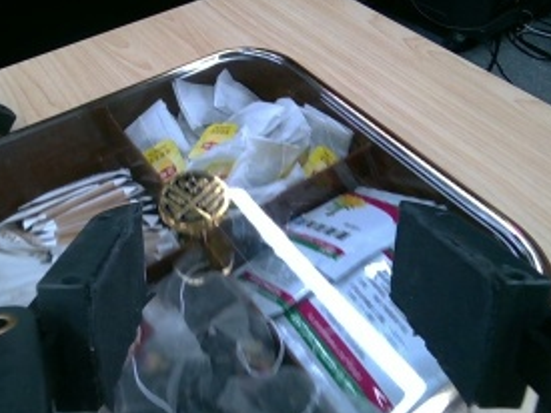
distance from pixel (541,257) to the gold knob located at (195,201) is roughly 159 millimeters
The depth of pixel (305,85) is 298 millimeters.
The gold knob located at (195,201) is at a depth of 196 millimeters.
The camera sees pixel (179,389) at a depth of 169 millimeters.
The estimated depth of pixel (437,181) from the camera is 243 millimeters.
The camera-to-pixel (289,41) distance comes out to 439 millimeters.
